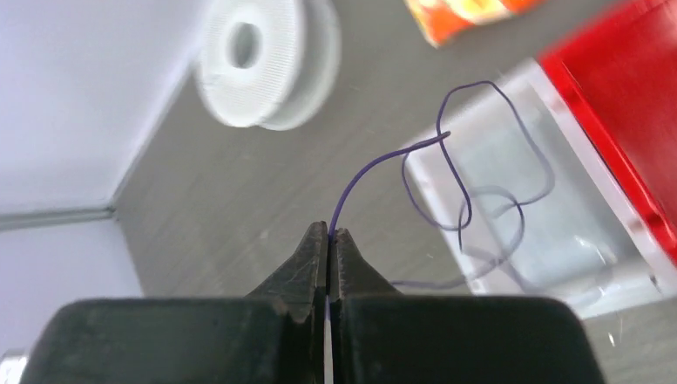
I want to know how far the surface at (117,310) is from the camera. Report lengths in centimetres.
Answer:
About 3.4 centimetres
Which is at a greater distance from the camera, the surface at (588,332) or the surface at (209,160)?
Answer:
The surface at (209,160)
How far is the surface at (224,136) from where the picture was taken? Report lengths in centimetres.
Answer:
About 59.9 centimetres
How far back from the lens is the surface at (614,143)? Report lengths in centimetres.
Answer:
About 23.1 centimetres
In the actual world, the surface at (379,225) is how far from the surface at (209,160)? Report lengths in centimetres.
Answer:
About 33.9 centimetres
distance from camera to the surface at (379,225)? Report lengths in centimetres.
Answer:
About 43.2 centimetres
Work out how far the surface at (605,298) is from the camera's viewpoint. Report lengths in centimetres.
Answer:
About 27.2 centimetres
